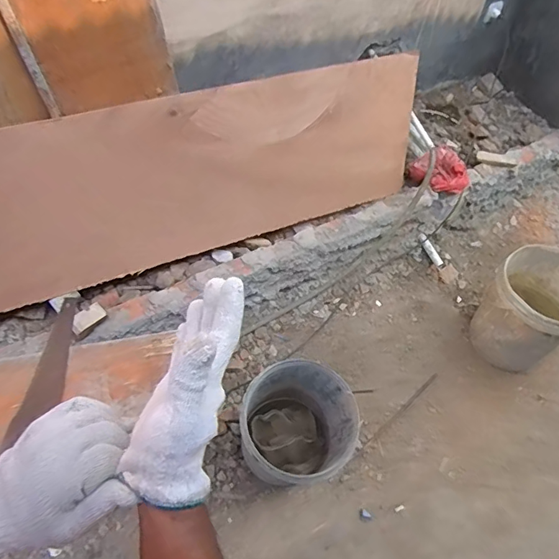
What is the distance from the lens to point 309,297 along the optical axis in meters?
1.84

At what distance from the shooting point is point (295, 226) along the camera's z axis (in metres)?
1.81

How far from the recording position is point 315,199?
1.75m

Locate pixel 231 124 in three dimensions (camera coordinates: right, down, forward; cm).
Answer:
(-14.8, -47.8, 145.5)

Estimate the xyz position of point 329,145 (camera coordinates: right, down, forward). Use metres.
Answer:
(0.170, -0.456, 1.608)

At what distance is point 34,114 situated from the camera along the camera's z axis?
130.9 cm

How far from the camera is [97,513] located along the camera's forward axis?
1.248 feet

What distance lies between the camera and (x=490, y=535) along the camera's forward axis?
141.1cm

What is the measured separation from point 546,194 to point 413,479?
65.48 inches

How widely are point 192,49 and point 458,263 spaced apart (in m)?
1.38

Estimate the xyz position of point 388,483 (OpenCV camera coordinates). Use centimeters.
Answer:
(35.8, 67.0, 155.0)

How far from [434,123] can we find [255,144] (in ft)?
3.79

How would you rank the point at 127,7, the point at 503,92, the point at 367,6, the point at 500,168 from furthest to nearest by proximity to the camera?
the point at 503,92 > the point at 500,168 > the point at 367,6 > the point at 127,7

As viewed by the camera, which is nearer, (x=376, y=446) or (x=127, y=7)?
(x=127, y=7)

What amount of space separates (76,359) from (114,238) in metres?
0.42

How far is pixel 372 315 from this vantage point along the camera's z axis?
183.6cm

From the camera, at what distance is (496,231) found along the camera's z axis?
87.63 inches

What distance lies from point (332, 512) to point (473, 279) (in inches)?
45.16

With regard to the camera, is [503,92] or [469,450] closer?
[469,450]

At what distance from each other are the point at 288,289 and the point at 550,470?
106.8cm

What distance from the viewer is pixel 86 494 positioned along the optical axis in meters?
0.38

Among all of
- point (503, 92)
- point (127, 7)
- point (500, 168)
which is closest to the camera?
point (127, 7)

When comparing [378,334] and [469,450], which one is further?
[378,334]
